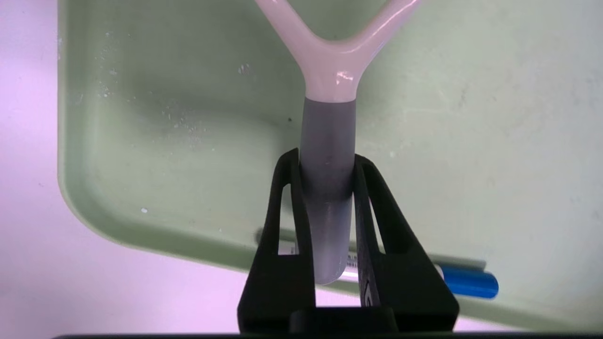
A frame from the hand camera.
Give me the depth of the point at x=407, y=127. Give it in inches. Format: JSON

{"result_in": 6}

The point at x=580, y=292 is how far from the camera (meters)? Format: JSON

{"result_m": 0.21}

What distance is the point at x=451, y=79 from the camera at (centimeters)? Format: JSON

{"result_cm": 13}

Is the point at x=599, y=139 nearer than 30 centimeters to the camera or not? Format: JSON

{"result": true}

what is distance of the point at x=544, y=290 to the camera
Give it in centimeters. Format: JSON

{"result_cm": 21}

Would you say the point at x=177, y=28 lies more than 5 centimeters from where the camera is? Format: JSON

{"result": true}

